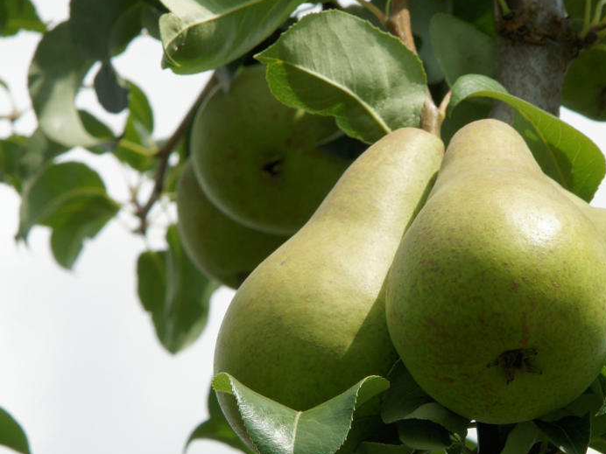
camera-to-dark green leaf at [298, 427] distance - 44.5 cm.
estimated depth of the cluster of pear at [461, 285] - 45.6 cm.
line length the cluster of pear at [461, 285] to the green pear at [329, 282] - 5.2 cm.
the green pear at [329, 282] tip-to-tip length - 10.7 cm.
